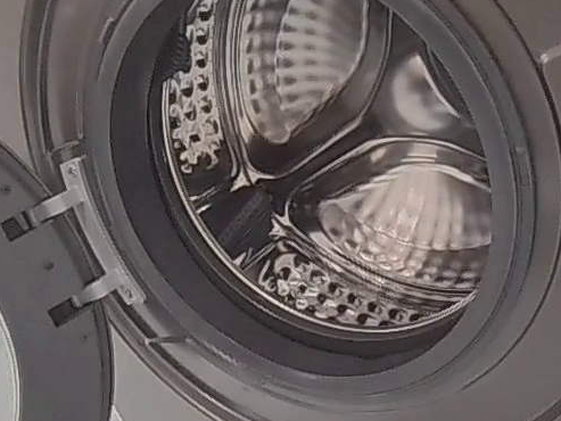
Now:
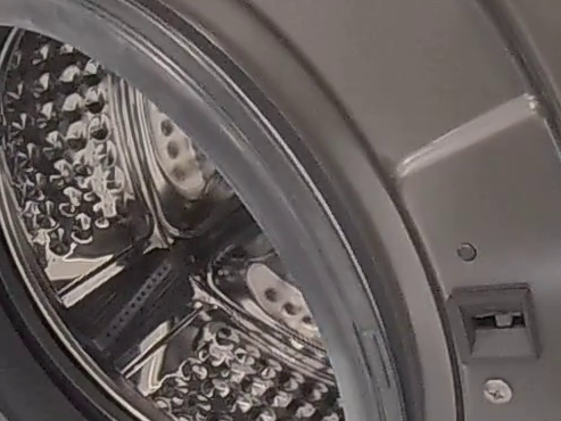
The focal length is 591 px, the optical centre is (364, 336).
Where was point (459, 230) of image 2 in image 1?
out of view
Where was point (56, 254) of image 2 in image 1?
hidden
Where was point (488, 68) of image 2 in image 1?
out of view
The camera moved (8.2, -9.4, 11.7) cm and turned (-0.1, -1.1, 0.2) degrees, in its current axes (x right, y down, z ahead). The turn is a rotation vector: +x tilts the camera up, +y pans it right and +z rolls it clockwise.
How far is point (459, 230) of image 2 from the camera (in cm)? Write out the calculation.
Same point in image 1: out of view, so can't triangulate
Depth ≈ 14.5 cm
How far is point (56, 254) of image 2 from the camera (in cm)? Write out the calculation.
Same point in image 1: hidden, so can't triangulate
Depth ≈ 51.3 cm
